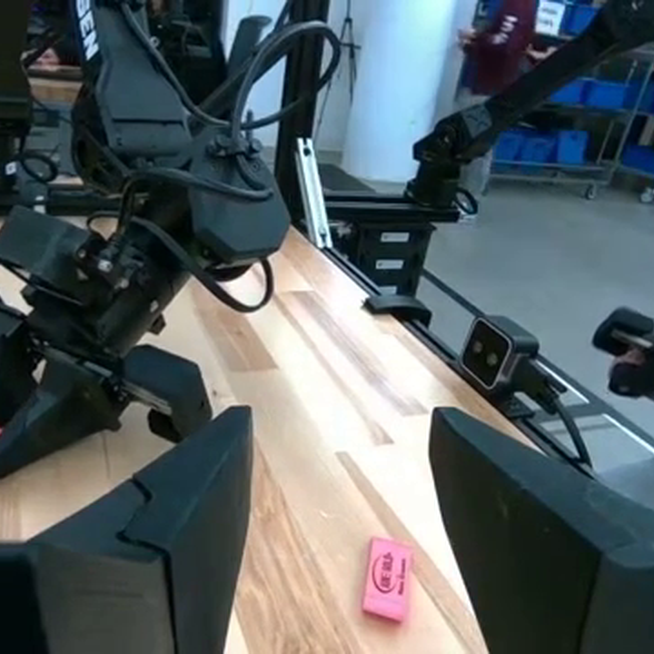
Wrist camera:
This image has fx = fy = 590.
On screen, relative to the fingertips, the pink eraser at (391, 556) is lower.
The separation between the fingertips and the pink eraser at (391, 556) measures 7.8 in.
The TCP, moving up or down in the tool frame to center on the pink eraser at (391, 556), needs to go 5.6 in down.
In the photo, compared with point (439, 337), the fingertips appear lower.
